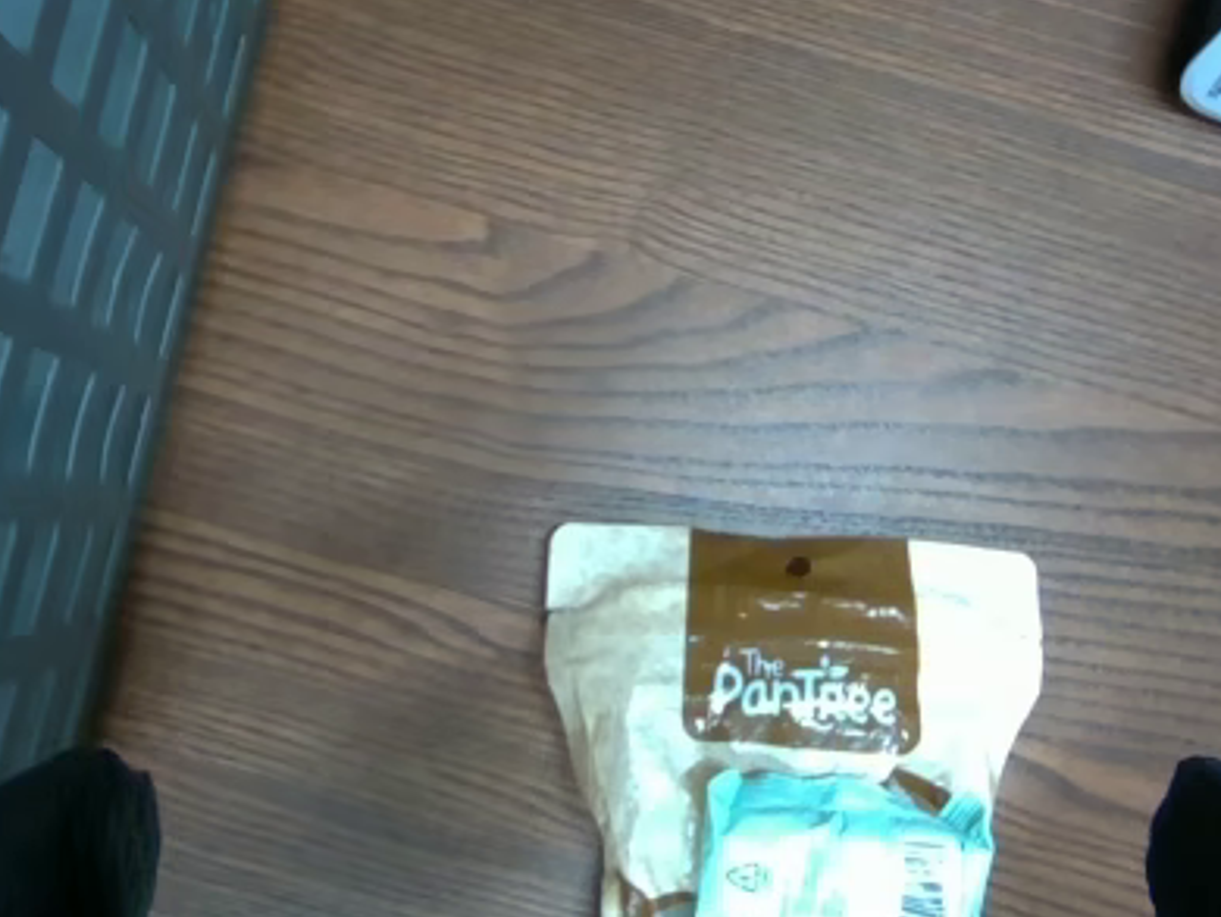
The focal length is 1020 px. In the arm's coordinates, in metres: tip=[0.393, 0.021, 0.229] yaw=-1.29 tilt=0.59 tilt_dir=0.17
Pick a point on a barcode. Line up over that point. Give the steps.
Barcode: pixel (925, 852)
Spot straight below the gripper: (574, 651)
Error right in the image: about 0.095 m
Error up in the image: about -0.051 m
Image right, in the arm's axes = (cos(yaw), sin(yaw)) = (cos(-1.29), sin(-1.29)) = (0.277, -0.961)
Image up, in the arm's axes = (-sin(yaw), cos(yaw)) = (0.961, 0.277)
Move = error right * image right + error up * image up = 0.095 * (0.277, -0.961) + (-0.051) * (0.961, 0.277) = (-0.023, -0.105) m
Goal = tip + move = (0.393, 0.021) + (-0.023, -0.105) = (0.370, -0.084) m
Distance to move = sqrt((-0.023)^2 + (-0.105)^2) = 0.107 m
Lined up before moving (within 0.02 m)? 0.107 >= 0.02, so no
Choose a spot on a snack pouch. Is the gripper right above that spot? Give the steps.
Snack pouch: pixel (793, 680)
Spot straight below the gripper: (574, 651)
Error right in the image: about 0.064 m
Error up in the image: about -0.007 m
Image right, in the arm's axes = (cos(yaw), sin(yaw)) = (cos(-1.29), sin(-1.29)) = (0.277, -0.961)
Image up, in the arm's axes = (-sin(yaw), cos(yaw)) = (0.961, 0.277)
Move = error right * image right + error up * image up = 0.064 * (0.277, -0.961) + (-0.007) * (0.961, 0.277) = (0.011, -0.063) m
Goal = tip + move = (0.393, 0.021) + (0.011, -0.063) = (0.404, -0.042) m
Distance to move = sqrt(0.011^2 + (-0.063)^2) = 0.064 m
Lined up (within 0.02 m)? 0.064 >= 0.02, so no
